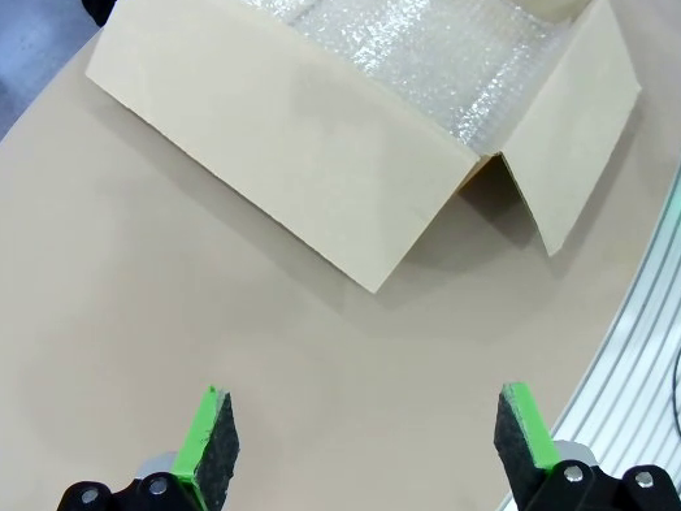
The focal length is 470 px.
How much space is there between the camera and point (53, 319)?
1.180 feet

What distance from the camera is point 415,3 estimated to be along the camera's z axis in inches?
17.41

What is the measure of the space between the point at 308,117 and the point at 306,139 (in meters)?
0.017

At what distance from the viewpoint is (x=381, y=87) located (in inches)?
12.48

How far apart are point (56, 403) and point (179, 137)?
0.255 metres

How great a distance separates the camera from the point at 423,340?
1.266ft

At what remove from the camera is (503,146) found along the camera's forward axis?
0.993ft

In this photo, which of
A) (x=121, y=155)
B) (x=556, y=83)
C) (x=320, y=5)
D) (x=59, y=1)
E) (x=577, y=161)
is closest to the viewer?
(x=556, y=83)

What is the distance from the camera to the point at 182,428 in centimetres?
35.4

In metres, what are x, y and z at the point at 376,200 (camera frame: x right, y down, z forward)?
(0.026, -0.040, 0.339)

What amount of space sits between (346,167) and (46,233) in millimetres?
278

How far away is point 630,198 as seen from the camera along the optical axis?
0.431 metres

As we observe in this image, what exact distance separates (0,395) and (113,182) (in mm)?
227

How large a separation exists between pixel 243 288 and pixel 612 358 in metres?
0.476

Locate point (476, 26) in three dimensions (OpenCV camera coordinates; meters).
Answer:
(0.141, -0.241, 0.442)

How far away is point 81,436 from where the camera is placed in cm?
34.3

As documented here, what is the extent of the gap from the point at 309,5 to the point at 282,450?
0.416 metres

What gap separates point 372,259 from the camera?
0.352 m

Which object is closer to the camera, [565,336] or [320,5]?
[565,336]

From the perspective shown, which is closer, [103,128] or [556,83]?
[556,83]

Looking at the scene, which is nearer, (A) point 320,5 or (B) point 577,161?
(B) point 577,161

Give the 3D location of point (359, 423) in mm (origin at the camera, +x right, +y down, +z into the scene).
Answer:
(15, 137, 368)

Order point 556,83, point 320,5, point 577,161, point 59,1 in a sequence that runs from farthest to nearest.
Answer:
point 59,1 → point 320,5 → point 577,161 → point 556,83
